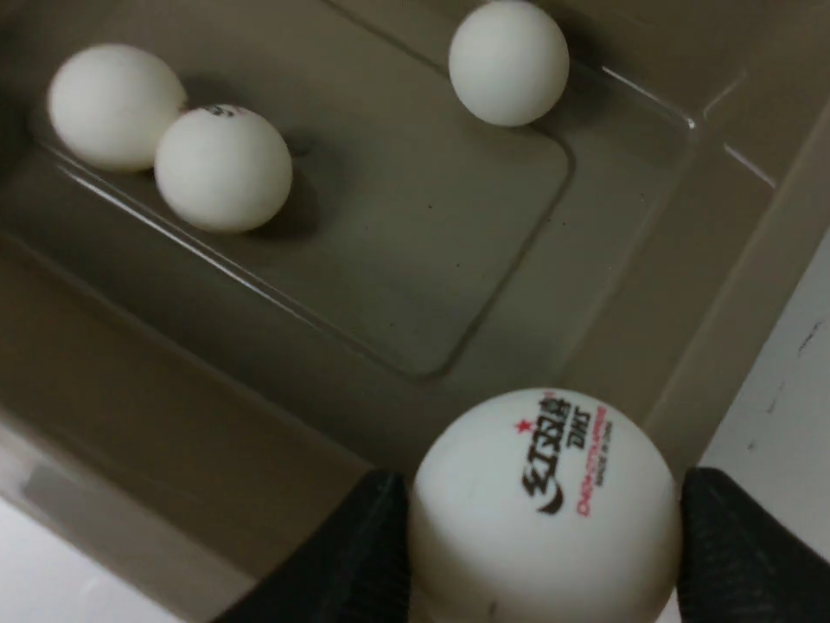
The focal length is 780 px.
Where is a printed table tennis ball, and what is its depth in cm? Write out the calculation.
Pixel: (545, 520)
Edges: (410, 506), (677, 506)
Size in the image = 677 - 410 = 267 px
Real size: about 3.7 cm
Distance = focal length * real size / size in the image = 780 * 3.7 / 267 = 10.8 cm
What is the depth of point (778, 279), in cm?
18.0
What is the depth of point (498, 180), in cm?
27.6
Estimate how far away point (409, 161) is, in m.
0.28
